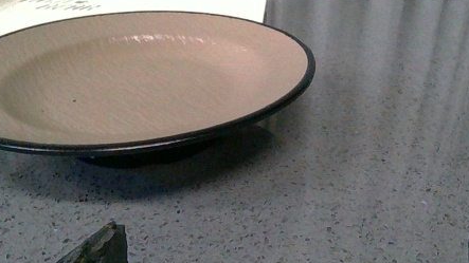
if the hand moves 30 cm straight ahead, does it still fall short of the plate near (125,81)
Nope

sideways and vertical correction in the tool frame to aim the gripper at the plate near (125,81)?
10.4 cm left / 4.7 cm down

